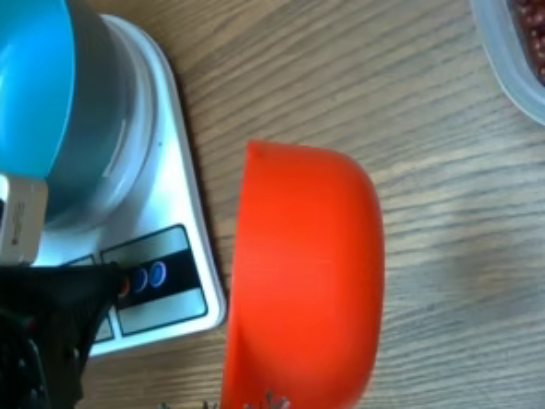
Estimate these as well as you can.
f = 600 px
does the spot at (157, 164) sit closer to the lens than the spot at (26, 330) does No.
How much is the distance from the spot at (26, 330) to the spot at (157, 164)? About 132 millimetres.
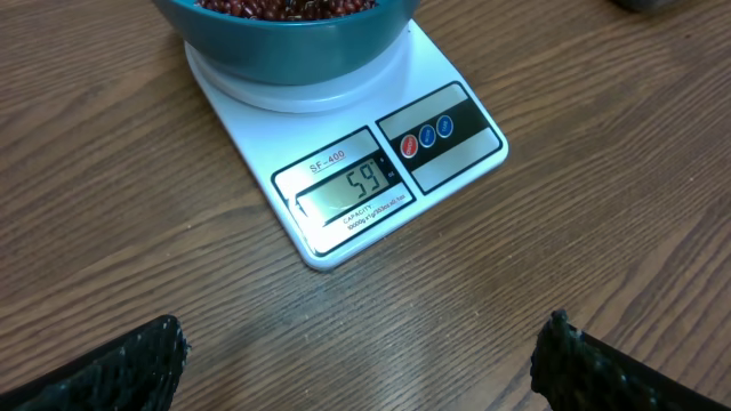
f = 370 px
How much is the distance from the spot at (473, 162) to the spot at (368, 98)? About 78 millimetres.
